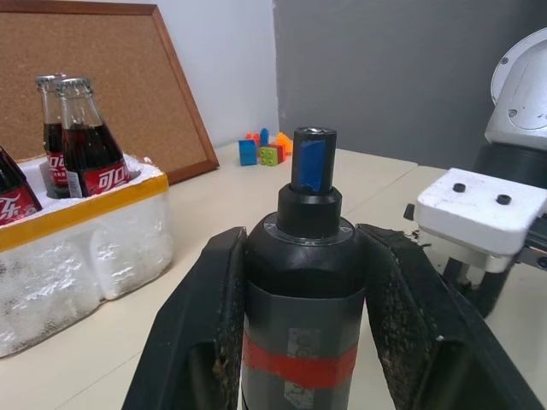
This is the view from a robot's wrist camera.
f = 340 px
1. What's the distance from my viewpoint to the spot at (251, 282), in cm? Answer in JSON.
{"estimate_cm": 8.8}
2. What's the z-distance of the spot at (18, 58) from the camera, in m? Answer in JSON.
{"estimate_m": 0.437}
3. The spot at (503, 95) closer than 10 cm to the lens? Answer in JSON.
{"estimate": false}
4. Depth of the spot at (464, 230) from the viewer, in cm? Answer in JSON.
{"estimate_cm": 15.4}
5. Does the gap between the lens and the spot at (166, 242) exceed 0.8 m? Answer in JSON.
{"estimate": false}
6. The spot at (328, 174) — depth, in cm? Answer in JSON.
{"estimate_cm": 8.3}
